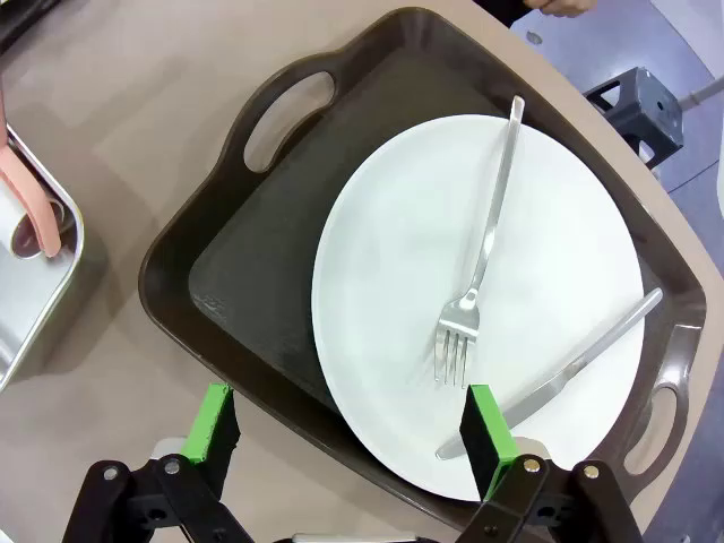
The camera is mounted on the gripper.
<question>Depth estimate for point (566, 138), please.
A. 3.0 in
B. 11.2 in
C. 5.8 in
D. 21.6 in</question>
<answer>B. 11.2 in</answer>
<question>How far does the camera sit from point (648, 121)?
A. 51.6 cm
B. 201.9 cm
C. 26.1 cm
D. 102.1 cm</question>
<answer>D. 102.1 cm</answer>
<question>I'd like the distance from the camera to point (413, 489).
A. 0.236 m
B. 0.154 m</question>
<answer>A. 0.236 m</answer>
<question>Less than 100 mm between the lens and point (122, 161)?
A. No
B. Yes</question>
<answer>A. No</answer>
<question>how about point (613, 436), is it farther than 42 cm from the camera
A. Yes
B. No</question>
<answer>B. No</answer>
